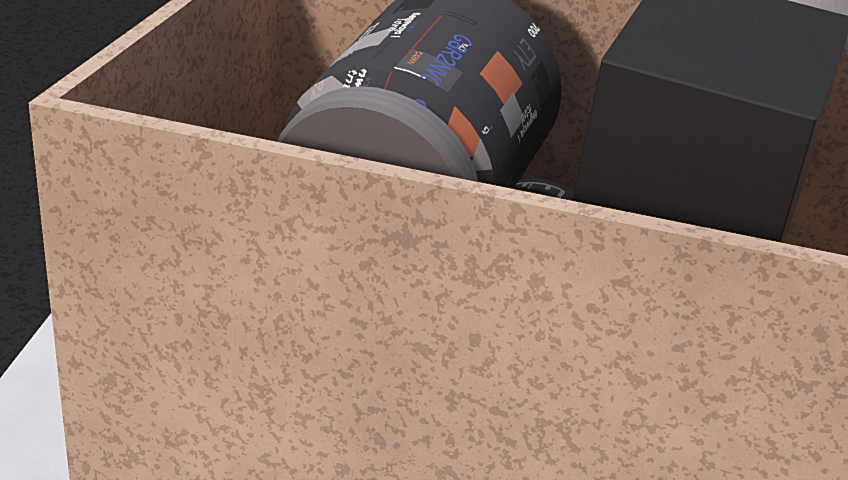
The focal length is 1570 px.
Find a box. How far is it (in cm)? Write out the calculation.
Location: (711, 112)
Endpoints: (596, 83), (819, 129)
Size in pixels = sqrt((819 - 596)**2 + (129 - 83)**2) = 228 px
Real size ~ 7.7 cm
Depth = focal length * real size / size in pixels = 1570 * 7.7 / 228 = 53.0 cm
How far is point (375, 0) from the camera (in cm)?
70.2
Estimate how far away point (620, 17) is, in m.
0.665
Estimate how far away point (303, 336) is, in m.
0.555
